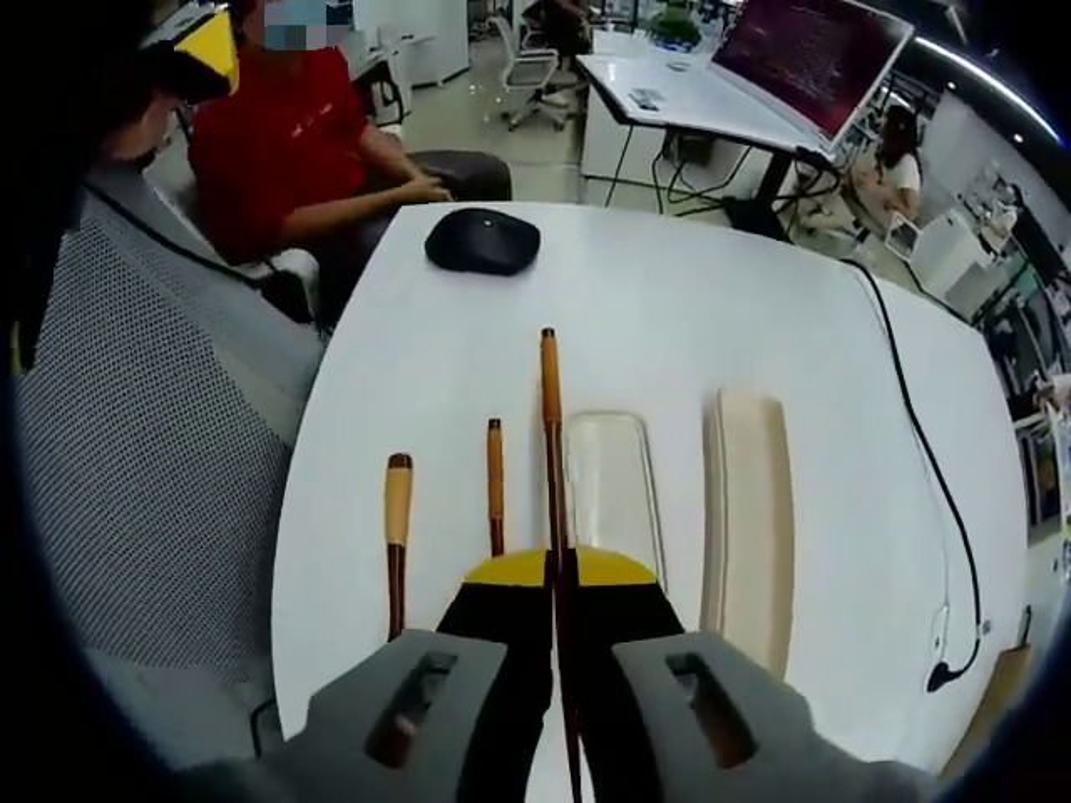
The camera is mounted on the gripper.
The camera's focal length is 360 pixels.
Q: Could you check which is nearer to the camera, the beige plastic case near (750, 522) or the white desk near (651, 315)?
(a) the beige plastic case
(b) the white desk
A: a
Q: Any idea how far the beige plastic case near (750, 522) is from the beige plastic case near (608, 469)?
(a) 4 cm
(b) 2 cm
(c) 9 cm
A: c
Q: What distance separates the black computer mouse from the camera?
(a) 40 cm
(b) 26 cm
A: b
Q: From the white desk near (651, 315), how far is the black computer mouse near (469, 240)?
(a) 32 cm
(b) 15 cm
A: b
